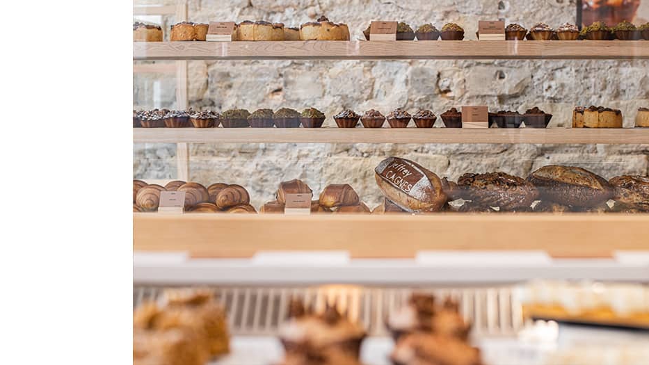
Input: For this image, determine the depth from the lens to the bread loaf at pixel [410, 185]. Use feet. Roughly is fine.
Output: ~8 feet
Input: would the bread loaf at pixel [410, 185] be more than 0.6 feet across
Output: no
